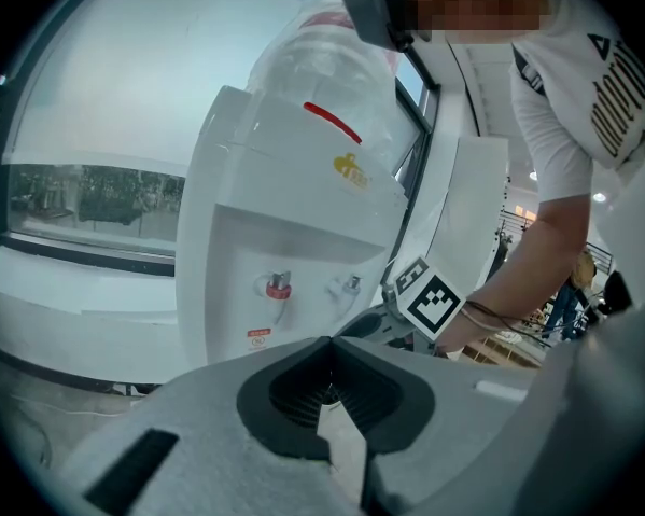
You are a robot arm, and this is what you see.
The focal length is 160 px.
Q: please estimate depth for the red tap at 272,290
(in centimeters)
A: 15.3 cm
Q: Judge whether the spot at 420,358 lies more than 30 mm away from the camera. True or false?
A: True
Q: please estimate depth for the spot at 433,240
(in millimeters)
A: 1095 mm
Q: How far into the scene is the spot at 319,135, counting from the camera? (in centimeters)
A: 13.3 cm
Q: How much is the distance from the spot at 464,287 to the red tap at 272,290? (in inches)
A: 49.5 in
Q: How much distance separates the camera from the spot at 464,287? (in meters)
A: 0.877 m
